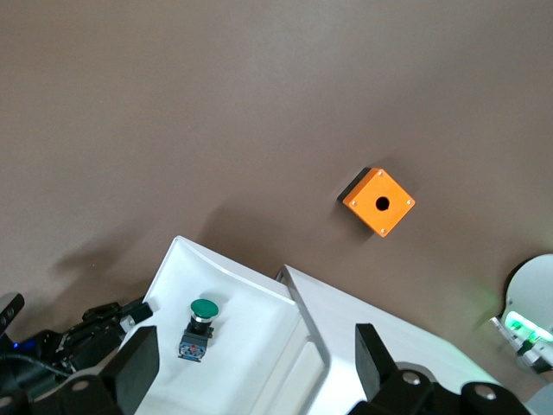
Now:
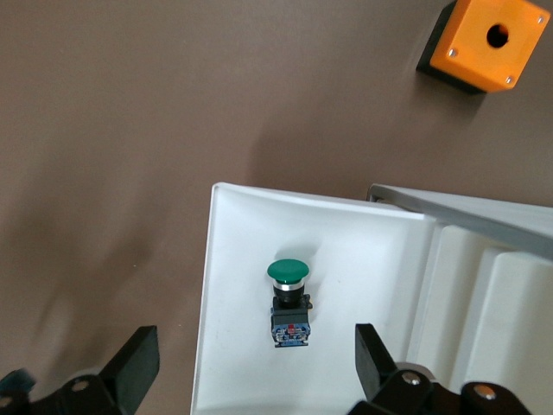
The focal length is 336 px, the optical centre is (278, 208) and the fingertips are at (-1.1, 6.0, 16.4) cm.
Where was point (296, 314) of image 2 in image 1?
[200, 339]
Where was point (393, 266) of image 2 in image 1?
[274, 326]
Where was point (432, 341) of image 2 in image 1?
[275, 383]
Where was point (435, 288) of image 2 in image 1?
[288, 350]
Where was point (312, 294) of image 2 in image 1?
[215, 328]
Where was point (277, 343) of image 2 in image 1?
[180, 355]
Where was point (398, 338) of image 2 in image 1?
[262, 376]
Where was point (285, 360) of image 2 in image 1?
[182, 368]
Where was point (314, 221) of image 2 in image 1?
[233, 281]
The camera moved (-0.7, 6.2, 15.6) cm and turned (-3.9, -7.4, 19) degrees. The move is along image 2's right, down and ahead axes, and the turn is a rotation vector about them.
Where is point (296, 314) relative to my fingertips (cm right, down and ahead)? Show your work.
In image 1: (200, 339)
Lens distortion: small, but the shift is too small to rely on once the turn is undone
Estimated depth ≈ 30.4 cm
Right of the camera = (x - centre x) × depth / focal length = (296 - 278) × 30.4 / 336 = 1.6 cm
Down from the camera = (y - centre y) × depth / focal length = (314 - 208) × 30.4 / 336 = 9.6 cm
From the fingertips = (right, down, depth) - fingertips = (1.6, 9.6, 30.4) - (-1.1, 6.0, 16.4) = (2.7, 3.6, 14.0) cm
If I closed now, would that point be between the fingertips? no
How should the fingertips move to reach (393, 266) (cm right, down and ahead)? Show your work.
In image 1: (274, 326)
Lens distortion: small
With the camera's turn undone = (274, 326) rotated by (3.9, 7.4, -19) degrees = (351, 291)
Parallax in x = 351 - 393 = -42 px
Pixels from centre = 351 - 278 = 73 px
Depth = (focal length × move right - pixels from centre × move ahead) / parallax = (336 × (-0.7) - 73 × 15.6) / (-42) = (-235.2 - 1138.8) / (-42) = -1374 / (-42) = 32.7 cm
Right of the camera = (x - centre x) × depth / focal length = (393 - 278) × 32.7 / 336 = 11.2 cm
Down from the camera = (y - centre y) × depth / focal length = (266 - 208) × 32.7 / 336 = 5.6 cm
From the fingertips = (right, down, depth) - fingertips = (11.2, 5.6, 32.7) - (-1.1, 6.0, 16.4) = (12.3, -0.4, 16.3) cm
If I closed now, would that point be between the fingertips? no
